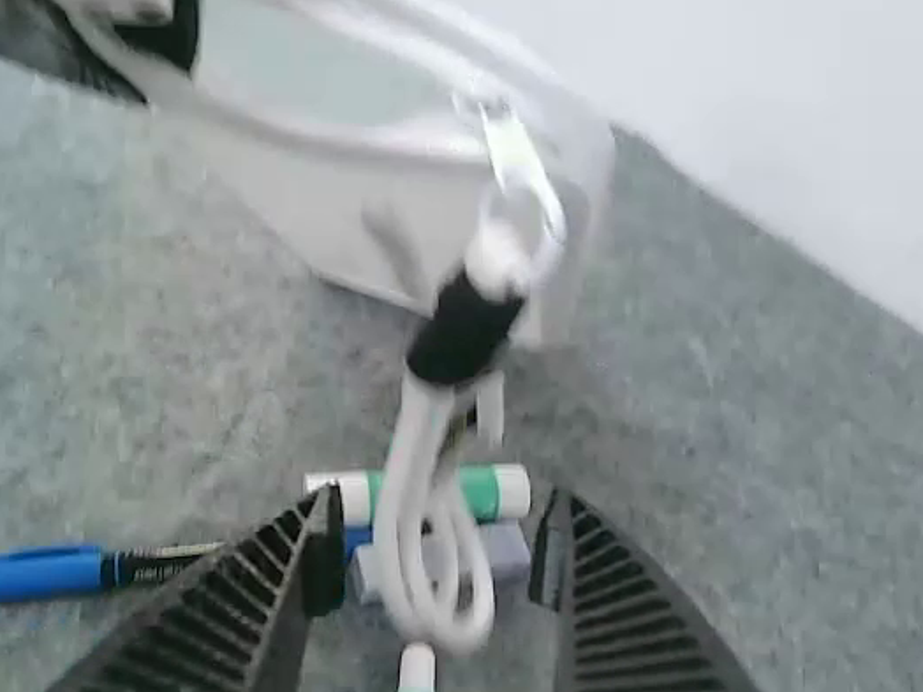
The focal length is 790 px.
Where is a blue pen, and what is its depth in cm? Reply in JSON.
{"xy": [62, 569], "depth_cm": 24.4}
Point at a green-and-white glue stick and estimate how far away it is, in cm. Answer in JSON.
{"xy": [497, 490], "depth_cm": 28.5}
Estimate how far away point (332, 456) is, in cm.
29.3
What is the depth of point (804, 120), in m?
0.404
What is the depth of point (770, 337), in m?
0.379
